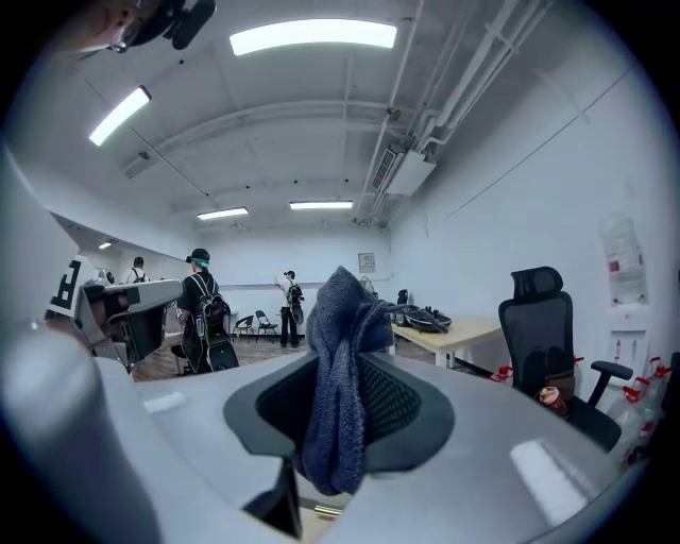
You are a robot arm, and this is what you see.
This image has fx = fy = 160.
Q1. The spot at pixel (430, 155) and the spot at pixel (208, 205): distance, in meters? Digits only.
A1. 4.88

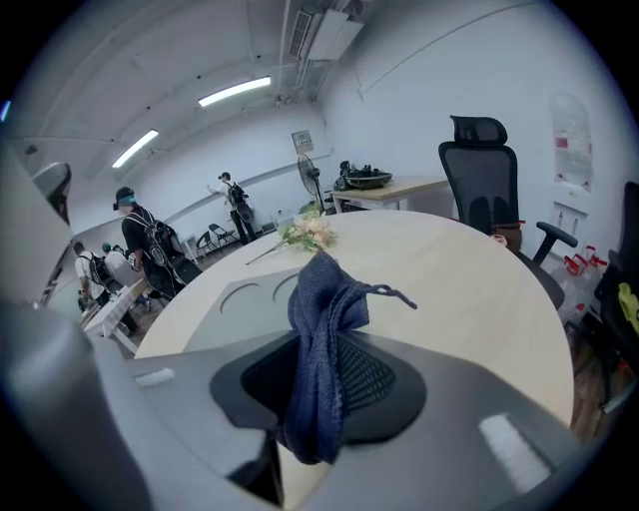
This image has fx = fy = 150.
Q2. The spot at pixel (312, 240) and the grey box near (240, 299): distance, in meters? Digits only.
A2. 0.25

